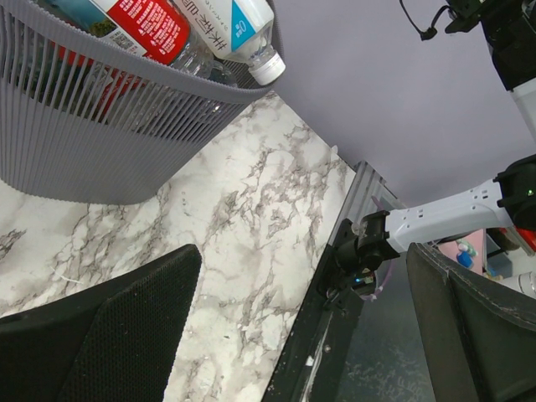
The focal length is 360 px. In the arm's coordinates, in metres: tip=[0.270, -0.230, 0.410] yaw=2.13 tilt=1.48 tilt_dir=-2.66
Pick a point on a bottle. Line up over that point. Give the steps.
Bottle: at (231, 23)
Spot straight below the gripper: (90, 372)
Error right in the image ~ -0.031 m (measured parallel to the ground, though from here the point appears right of the landing spot)
Error up in the image ~ 0.207 m
Image right, in the arm's axes = (cos(yaw), sin(yaw)) = (cos(2.13), sin(2.13)) = (-0.531, 0.848)
Image up, in the arm's axes = (-sin(yaw), cos(yaw)) = (-0.848, -0.531)
Move = error right * image right + error up * image up = -0.031 * (-0.531, 0.848) + 0.207 * (-0.848, -0.531) = (-0.159, -0.136) m
Target = tip + move = (0.270, -0.230) + (-0.159, -0.136) = (0.111, -0.366) m
Distance to move = sqrt((-0.159)**2 + (-0.136)**2) = 0.209 m
Lined up before the move (within 0.02 m)? 0.209 >= 0.02, so no
